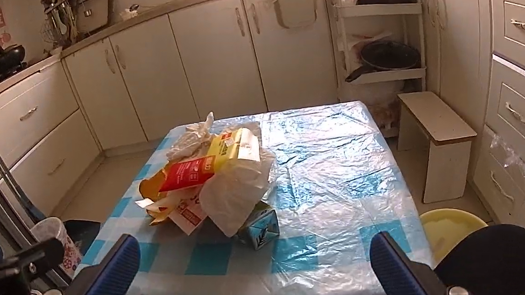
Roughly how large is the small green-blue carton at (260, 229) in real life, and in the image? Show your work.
Actual span ~ 5.3 cm
Opposite edges: (250, 245), (274, 209)
Span in pixels = sqrt((274 - 250)**2 + (245 - 209)**2) = 43 px
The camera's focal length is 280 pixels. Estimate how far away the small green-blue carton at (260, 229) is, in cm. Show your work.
Distance from the camera = focal length * actual span / span in pixels = 280 * 5.3 / 43 = 34.5 cm
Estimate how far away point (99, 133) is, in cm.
155.7
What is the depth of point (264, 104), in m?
1.378
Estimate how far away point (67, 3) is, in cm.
141.7
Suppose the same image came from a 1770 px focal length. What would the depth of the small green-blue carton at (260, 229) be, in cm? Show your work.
Distance from the camera = focal length * actual span / span in pixels = 1770 * 5.3 / 43 = 218.2 cm
